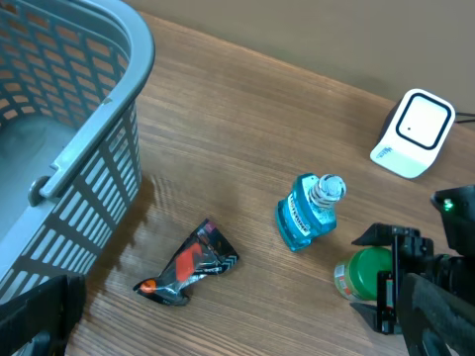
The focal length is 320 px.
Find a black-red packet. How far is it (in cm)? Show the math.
Position in the image: (205, 256)
Edge pixels: (157, 301), (224, 238)
Span in the image = √((224 - 157)² + (301 - 238)²) = 92 px
Actual span ≈ 12.3 cm
Distance from the camera = focal length · actual span / span in the image = 320 · 12.3 / 92 = 42.8 cm
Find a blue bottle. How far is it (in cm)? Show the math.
Position in the image: (307, 216)
Edge pixels: (295, 182), (327, 231)
Span in the image = √((327 - 295)² + (231 - 182)²) = 59 px
Actual span ≈ 7.0 cm
Distance from the camera = focal length · actual span / span in the image = 320 · 7.0 / 59 = 38.0 cm
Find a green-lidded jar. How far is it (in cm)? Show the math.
Position in the image: (357, 270)
Edge pixels: (363, 250), (363, 300)
Span in the image = 300 - 250 = 50 px
Actual span ≈ 6.2 cm
Distance from the camera = focal length · actual span / span in the image = 320 · 6.2 / 50 = 39.7 cm
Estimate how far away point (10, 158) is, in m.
0.470
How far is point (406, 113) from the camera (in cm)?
52.9
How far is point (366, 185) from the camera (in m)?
0.553
